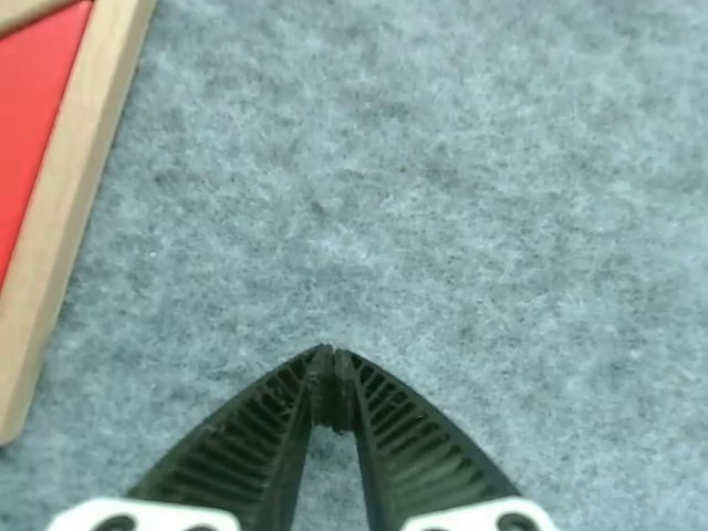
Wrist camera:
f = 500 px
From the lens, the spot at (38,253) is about 4 inches away.
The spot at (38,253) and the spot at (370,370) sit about 3 inches from each other.
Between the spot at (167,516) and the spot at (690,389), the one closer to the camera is the spot at (167,516).
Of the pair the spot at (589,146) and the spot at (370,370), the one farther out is the spot at (589,146).
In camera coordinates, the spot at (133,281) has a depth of 5 inches.
